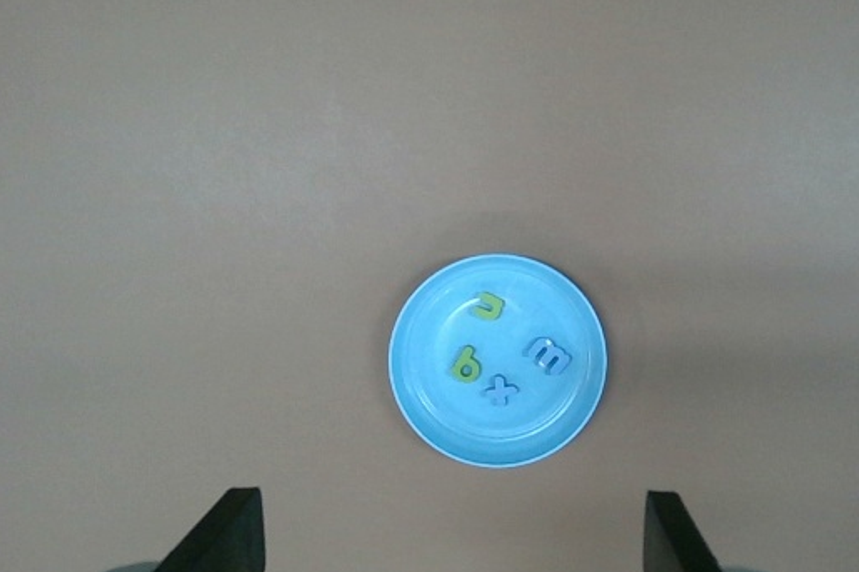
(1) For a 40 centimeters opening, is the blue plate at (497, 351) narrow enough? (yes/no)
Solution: yes
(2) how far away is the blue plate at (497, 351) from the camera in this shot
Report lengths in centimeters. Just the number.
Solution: 61.0
